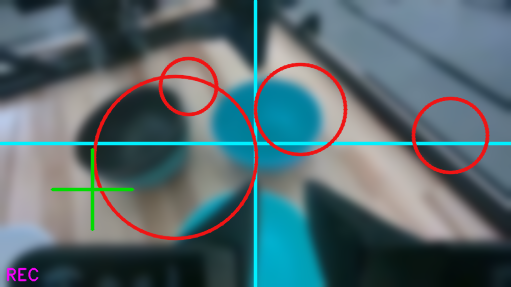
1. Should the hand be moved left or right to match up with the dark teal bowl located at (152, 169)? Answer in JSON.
{"estimate": "left"}
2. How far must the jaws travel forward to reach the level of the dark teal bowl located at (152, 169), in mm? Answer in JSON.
{"estimate_mm": 191}
